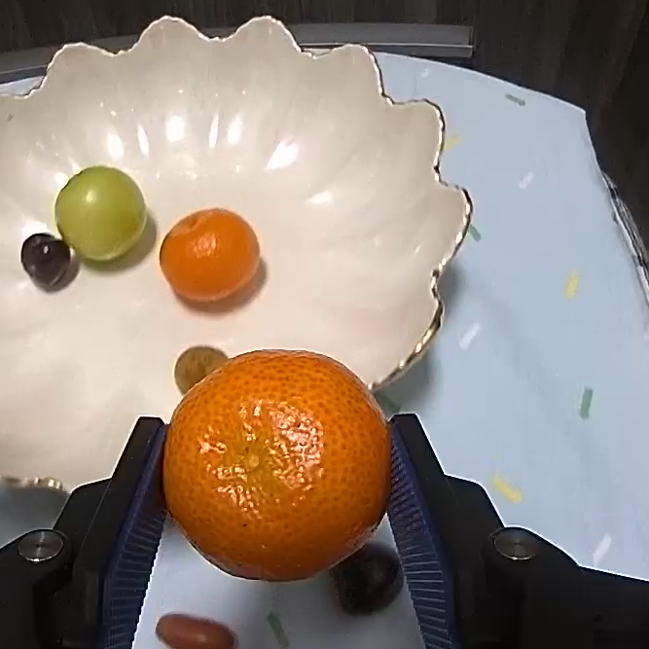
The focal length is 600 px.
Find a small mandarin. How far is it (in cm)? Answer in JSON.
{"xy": [209, 255], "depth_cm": 27.4}
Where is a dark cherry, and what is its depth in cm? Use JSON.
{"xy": [367, 580], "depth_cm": 20.2}
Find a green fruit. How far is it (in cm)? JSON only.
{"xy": [99, 216], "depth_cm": 29.2}
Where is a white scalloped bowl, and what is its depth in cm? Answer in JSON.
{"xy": [345, 150], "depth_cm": 32.4}
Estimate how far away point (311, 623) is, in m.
0.210
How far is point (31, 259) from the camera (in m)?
0.301
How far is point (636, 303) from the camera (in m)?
0.271
